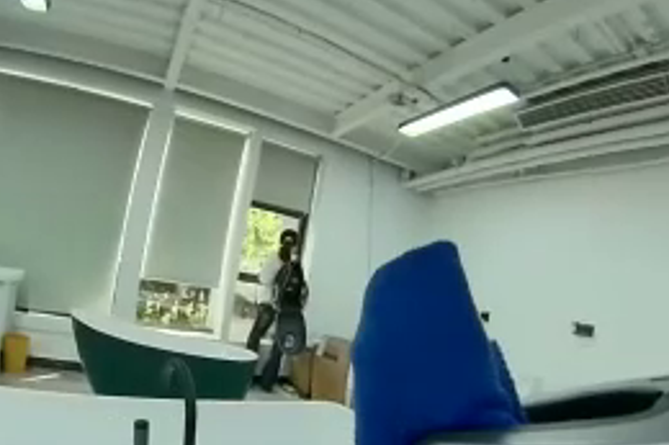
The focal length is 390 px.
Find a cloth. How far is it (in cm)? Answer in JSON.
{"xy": [425, 351], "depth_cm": 13.2}
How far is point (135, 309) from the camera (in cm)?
338.1
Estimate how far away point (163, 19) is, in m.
2.470
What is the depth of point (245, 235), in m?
3.908
